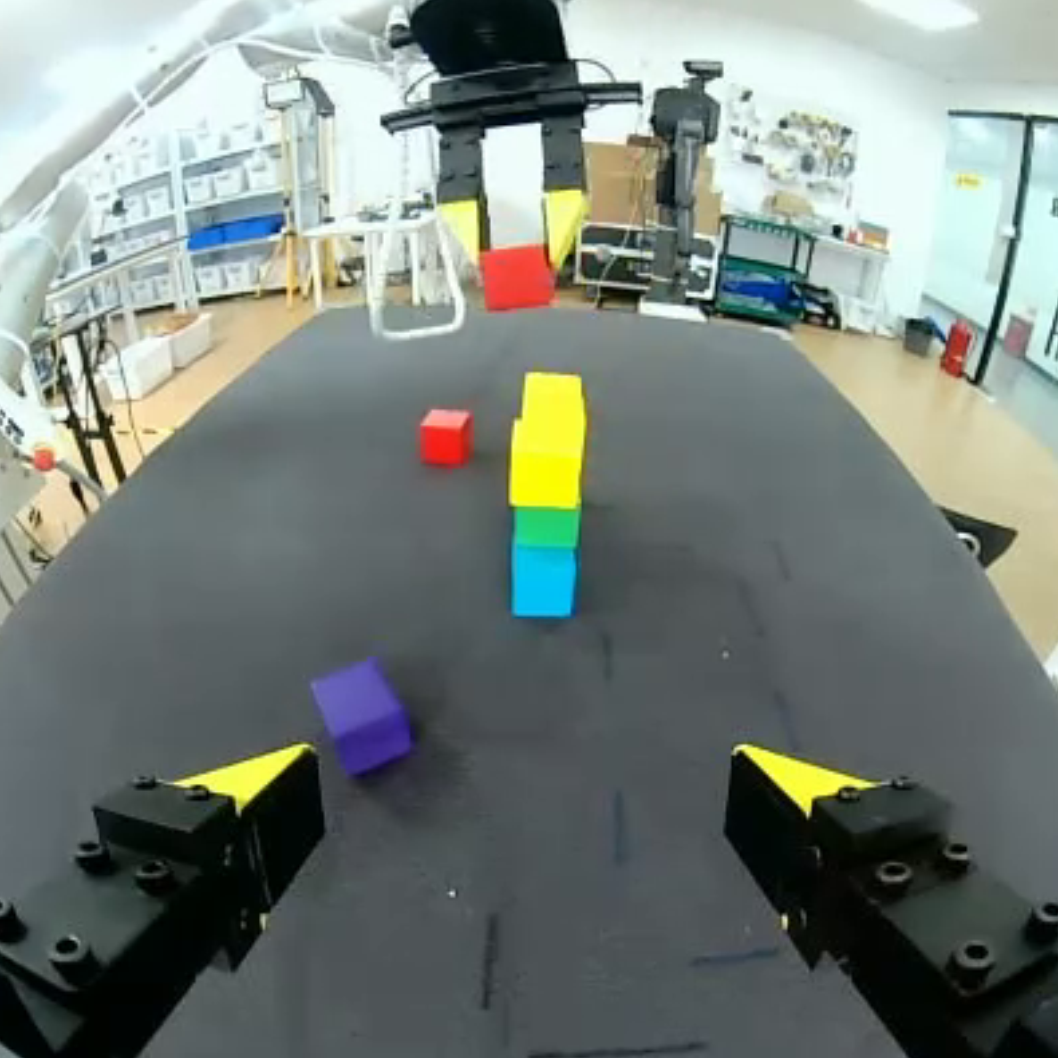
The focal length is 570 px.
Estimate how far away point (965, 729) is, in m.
0.222
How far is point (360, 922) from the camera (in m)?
0.158
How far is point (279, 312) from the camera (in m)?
3.325
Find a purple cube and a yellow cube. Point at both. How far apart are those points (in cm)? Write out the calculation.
Purple cube: at (362, 716), depth ≈ 19.5 cm
Yellow cube: at (542, 448), depth ≈ 24.0 cm
Difference in the image plane ≈ 12.4 cm
Depth difference = 24.0 - 19.5 = 4.5 cm
Total distance = √(difference in the image plane² + depth difference²) = √(12.4² + 4.5²) = 13.2 cm
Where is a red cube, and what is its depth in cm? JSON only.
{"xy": [518, 279], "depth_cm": 23.8}
